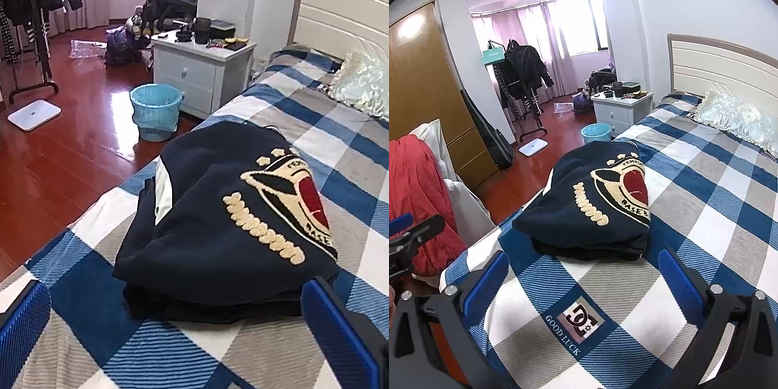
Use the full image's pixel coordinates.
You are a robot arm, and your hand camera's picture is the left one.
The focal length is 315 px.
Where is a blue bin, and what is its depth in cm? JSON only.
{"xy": [154, 110], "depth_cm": 148.6}
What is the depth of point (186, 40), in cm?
148.2
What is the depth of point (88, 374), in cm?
40.0
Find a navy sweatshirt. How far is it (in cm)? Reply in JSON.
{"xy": [228, 227], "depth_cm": 41.6}
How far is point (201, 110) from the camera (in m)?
1.64
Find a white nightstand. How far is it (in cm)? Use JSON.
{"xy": [202, 64], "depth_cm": 146.3}
